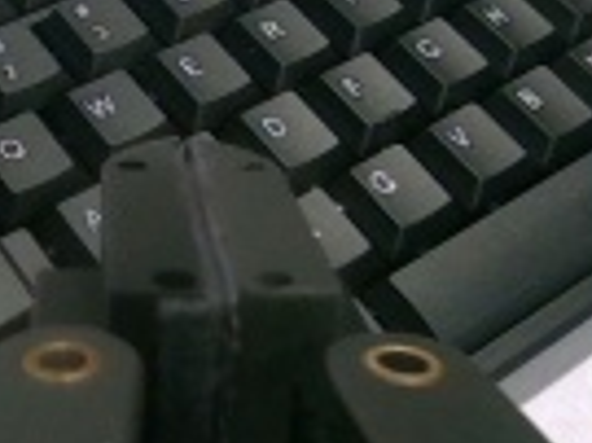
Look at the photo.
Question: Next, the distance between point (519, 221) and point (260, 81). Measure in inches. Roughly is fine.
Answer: 2

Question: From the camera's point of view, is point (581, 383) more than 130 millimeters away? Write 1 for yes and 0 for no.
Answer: 1

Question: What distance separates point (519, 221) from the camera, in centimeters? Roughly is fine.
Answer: 17

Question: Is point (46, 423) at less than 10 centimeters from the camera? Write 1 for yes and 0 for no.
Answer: 1

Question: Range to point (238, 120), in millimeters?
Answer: 170

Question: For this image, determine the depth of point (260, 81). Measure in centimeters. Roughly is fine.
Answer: 18

